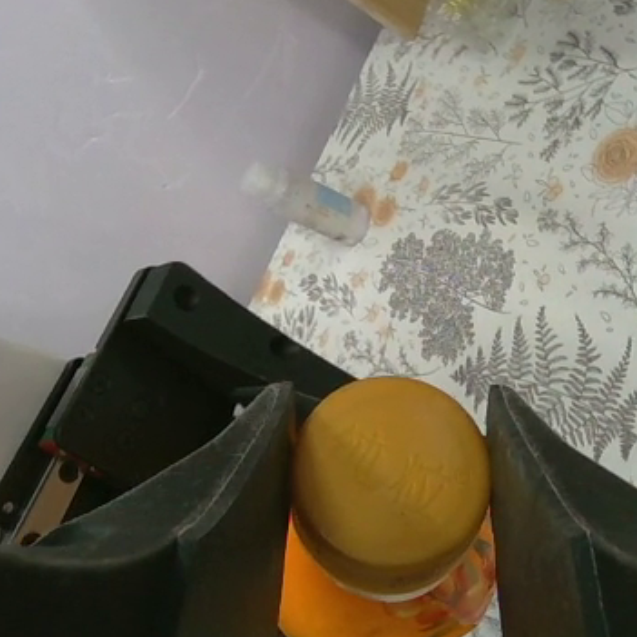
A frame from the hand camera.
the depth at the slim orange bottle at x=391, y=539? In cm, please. 12.3 cm
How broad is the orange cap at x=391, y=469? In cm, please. 3.5 cm
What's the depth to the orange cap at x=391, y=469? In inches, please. 5.0 in
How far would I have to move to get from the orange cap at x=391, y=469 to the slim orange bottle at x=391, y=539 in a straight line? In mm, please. 12 mm
